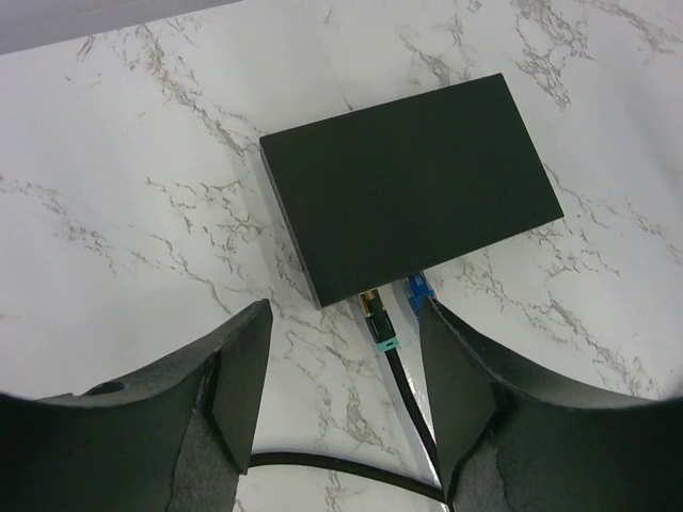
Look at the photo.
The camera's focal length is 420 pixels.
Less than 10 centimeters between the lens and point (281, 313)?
No

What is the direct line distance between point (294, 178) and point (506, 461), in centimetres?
18.5

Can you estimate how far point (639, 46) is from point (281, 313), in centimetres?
33.7

